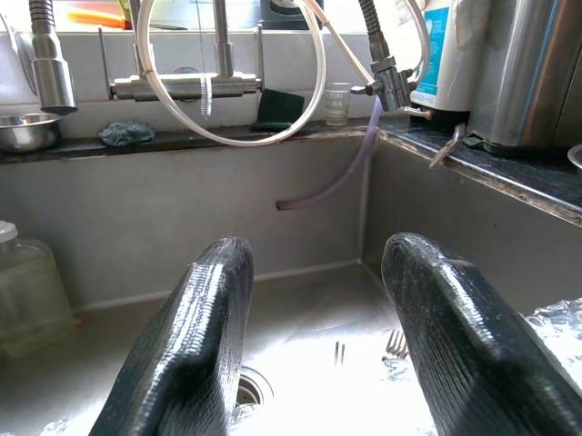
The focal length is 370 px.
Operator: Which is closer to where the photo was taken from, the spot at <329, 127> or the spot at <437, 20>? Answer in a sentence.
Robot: For the spot at <329, 127> versus the spot at <437, 20>, closer to the camera is the spot at <437, 20>.
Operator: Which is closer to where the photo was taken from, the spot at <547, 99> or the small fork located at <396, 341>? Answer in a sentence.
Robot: For the spot at <547, 99> versus the small fork located at <396, 341>, closer to the camera is the spot at <547, 99>.
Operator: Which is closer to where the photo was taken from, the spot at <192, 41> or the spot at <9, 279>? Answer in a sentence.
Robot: For the spot at <192, 41> versus the spot at <9, 279>, closer to the camera is the spot at <9, 279>.
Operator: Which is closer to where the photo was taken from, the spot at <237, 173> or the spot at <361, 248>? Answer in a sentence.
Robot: For the spot at <237, 173> versus the spot at <361, 248>, closer to the camera is the spot at <237, 173>.
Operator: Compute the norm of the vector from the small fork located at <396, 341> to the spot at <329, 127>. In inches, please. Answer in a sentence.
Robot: A string stretched from the small fork located at <396, 341> to the spot at <329, 127> would measure 12.2in.
